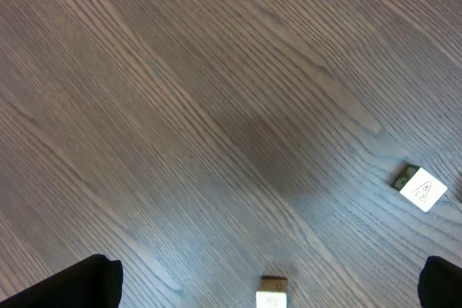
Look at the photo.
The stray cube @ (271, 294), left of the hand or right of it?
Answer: For the stray cube @ (271, 294), it's right.
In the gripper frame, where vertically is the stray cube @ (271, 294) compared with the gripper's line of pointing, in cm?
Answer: Just 18 centimeters down.
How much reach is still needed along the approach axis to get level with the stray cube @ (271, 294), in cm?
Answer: About 14 centimeters along the axis.
